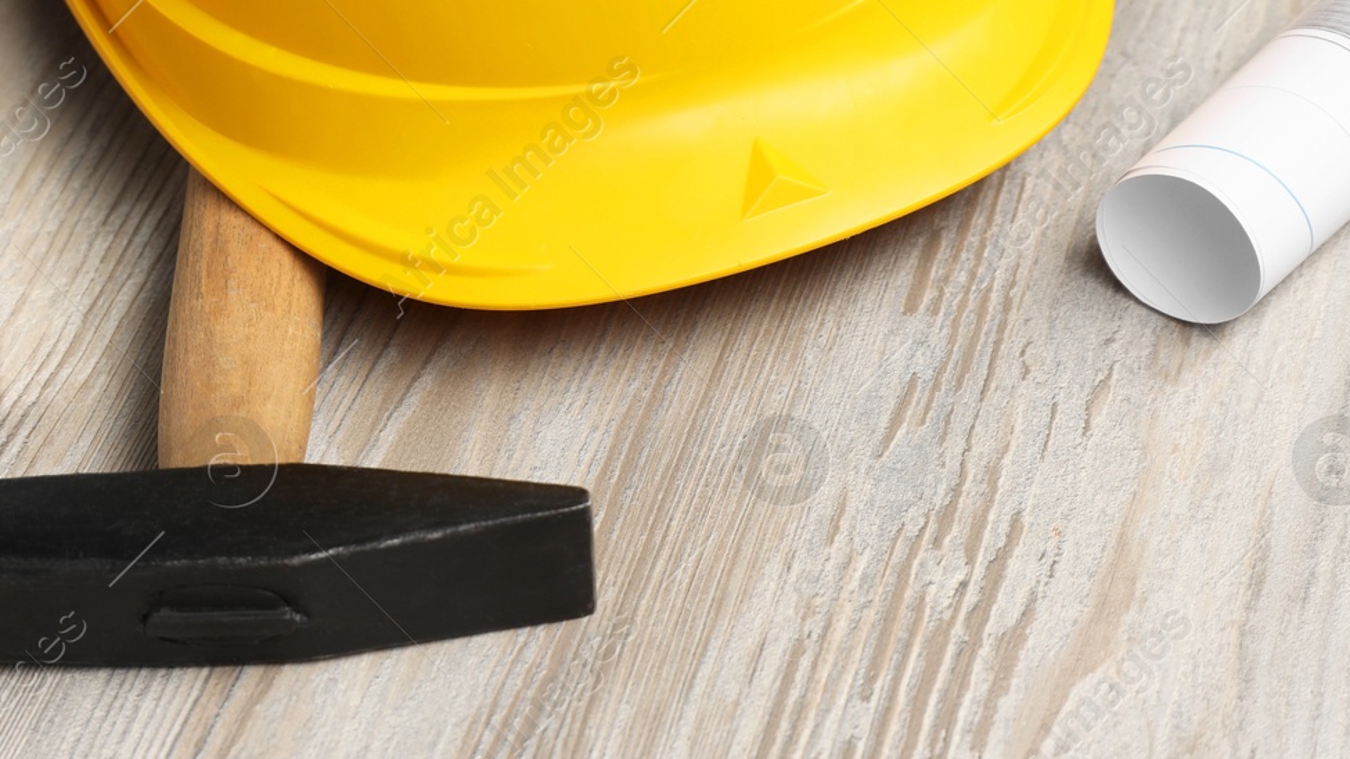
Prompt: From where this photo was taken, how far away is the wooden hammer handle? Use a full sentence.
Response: The z-distance from the camera to the wooden hammer handle is 18.1 inches.

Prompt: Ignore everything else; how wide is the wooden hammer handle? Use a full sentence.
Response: The width across the wooden hammer handle works out to 1.1 inches.

